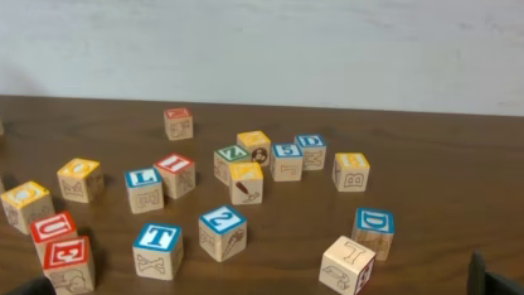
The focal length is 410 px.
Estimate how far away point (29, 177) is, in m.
0.431
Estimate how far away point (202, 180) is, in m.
0.439
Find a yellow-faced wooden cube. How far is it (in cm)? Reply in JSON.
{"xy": [27, 199], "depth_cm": 34.7}
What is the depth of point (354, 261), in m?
0.303
